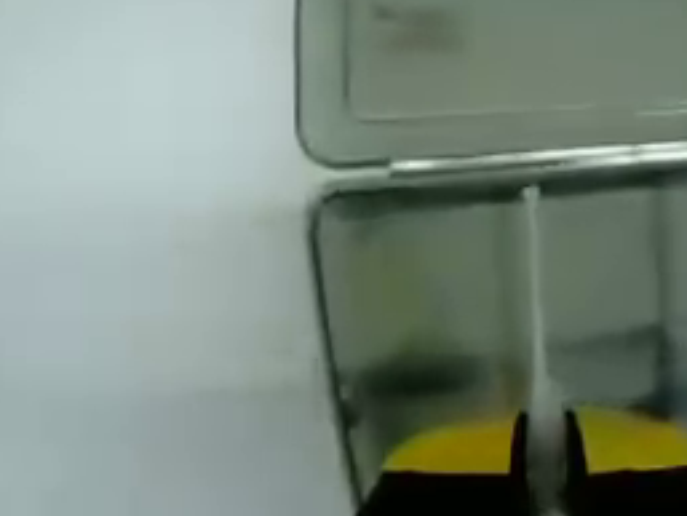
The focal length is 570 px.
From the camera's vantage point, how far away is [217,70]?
0.157 metres

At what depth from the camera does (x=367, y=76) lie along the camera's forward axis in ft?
0.423

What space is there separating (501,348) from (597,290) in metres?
0.036

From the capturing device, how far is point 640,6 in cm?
13.6

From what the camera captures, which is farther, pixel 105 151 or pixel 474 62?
pixel 105 151

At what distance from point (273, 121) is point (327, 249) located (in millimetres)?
39

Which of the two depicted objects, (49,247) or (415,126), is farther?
(49,247)

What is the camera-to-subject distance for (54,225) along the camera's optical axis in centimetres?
16.6

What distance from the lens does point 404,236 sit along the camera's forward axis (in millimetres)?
163

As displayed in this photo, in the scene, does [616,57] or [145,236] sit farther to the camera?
[145,236]

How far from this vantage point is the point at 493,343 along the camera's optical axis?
0.169m

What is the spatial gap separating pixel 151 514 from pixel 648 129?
0.208m

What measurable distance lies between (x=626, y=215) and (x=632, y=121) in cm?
3.5

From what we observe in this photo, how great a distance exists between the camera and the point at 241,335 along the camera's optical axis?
170 millimetres

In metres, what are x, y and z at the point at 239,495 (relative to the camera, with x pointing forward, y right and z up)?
(0.180, -0.040, -0.080)

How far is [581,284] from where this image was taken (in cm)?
16.5

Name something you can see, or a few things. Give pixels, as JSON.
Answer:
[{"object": "clear plastic box", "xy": [592, 324]}, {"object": "white table", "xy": [4, 81]}, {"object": "thin clear divider", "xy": [530, 308]}]

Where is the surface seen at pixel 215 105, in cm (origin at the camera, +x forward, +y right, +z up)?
(15.9, -3.9, 4.2)
